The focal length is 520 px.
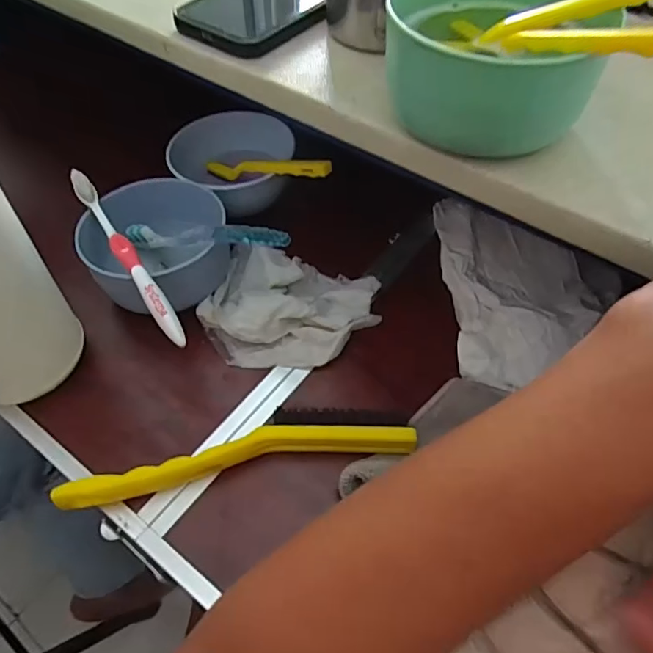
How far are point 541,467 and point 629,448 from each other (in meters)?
0.023

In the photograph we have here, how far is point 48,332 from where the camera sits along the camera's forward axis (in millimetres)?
340

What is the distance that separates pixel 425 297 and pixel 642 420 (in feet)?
0.943

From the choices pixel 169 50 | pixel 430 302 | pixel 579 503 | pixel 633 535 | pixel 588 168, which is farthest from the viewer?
pixel 430 302

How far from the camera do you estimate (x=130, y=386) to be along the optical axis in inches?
14.71

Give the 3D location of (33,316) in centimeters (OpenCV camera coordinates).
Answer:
(-18.6, -0.6, 32.8)

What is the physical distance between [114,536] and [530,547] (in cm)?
25.6

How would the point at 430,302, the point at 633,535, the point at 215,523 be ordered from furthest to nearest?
1. the point at 430,302
2. the point at 215,523
3. the point at 633,535

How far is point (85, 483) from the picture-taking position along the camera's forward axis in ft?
1.012

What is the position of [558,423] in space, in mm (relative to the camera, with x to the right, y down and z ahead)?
(66, 28, 147)

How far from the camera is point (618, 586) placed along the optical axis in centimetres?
17.1

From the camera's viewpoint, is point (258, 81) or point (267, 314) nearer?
point (258, 81)

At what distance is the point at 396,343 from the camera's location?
389mm

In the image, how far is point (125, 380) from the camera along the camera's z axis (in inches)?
14.88

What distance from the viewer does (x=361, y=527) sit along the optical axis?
18.7 cm

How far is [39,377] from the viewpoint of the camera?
352 millimetres

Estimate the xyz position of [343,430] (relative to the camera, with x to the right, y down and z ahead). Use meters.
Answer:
(0.011, 0.067, 0.333)

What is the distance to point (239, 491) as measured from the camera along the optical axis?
327 millimetres

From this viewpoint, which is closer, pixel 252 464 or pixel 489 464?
pixel 489 464

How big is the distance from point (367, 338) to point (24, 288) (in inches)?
9.15

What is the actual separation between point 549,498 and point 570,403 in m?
0.027

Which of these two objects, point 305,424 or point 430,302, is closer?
point 305,424

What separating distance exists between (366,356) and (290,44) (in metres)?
0.222
